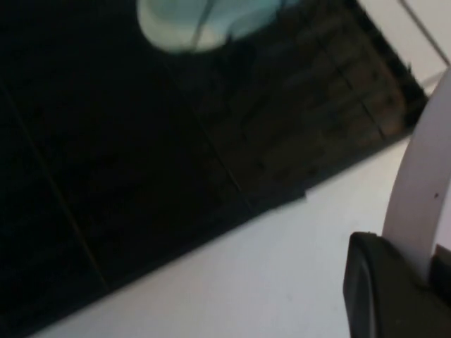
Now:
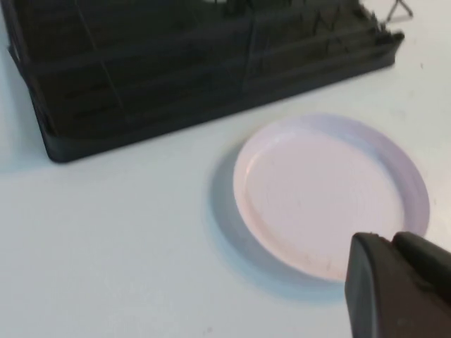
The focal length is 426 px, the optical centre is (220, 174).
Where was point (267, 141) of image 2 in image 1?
[283, 264]
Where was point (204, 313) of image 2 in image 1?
out of view
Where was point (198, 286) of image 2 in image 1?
out of view
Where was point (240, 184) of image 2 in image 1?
out of view
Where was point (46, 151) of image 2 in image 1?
out of view
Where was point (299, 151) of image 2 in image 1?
[321, 274]
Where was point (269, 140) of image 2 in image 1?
[285, 262]
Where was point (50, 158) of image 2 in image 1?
out of view
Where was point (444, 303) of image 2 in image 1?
on the gripper
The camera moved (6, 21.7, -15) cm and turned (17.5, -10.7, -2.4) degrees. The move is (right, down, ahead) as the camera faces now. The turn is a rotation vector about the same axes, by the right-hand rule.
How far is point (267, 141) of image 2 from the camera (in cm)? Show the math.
In image 1: (283, 264)
Lens distortion: small
With the camera's turn undone = (283, 264) rotated by (-17.5, 10.7, 2.4) degrees = (375, 429)
Parallax in y = 429 - 141 = 288 px
Pixels from centre = 429 - 174 = 255 px
Depth = (focal length * move down - pixels from centre * move ahead) / parallax = (426 * 21.7 - 255 * (-15)) / 288 = (9244.2 - (-3825)) / 288 = 13069.2 / 288 = 45.4 cm
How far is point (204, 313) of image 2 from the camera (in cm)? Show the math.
In image 1: out of view, so can't triangulate
Depth ~ 35.5 cm
